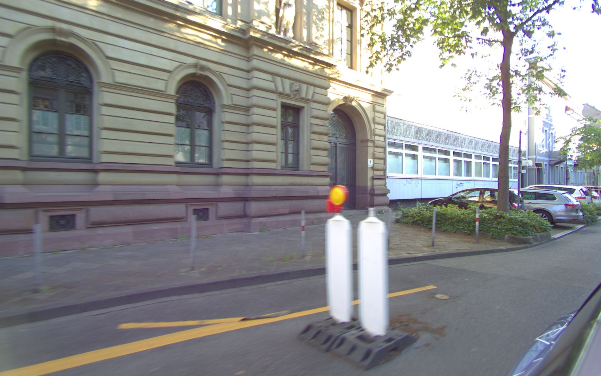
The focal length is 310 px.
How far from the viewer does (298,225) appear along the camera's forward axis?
401 inches

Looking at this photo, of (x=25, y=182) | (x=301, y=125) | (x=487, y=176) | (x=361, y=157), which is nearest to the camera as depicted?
(x=25, y=182)

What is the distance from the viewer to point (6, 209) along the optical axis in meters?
6.16

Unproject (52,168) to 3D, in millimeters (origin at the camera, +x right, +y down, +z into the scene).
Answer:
(-5433, -341, 6904)

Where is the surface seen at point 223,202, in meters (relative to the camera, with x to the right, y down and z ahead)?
(-2.12, 0.50, 9.04)

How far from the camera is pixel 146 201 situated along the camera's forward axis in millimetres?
7768

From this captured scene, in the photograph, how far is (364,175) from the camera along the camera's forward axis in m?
14.7

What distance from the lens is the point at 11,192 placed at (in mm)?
6136

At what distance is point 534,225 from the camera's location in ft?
30.2

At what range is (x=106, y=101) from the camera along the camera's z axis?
7.27m

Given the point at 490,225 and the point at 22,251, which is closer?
the point at 22,251

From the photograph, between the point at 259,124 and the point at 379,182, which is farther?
the point at 379,182

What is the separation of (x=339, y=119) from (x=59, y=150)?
10.4m

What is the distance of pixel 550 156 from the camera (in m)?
34.1

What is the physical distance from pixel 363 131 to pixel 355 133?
37 centimetres

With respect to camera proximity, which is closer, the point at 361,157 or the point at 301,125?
the point at 301,125

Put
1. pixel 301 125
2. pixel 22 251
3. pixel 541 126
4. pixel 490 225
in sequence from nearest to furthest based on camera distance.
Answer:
pixel 22 251 → pixel 490 225 → pixel 301 125 → pixel 541 126

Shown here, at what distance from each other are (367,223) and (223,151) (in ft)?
18.0

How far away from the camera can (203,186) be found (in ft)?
29.8

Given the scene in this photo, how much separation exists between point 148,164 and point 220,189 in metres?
1.99

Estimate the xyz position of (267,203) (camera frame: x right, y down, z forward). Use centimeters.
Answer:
(-89, 56, 958)

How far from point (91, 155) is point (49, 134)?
35.8 inches

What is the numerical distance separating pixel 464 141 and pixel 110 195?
2124 centimetres
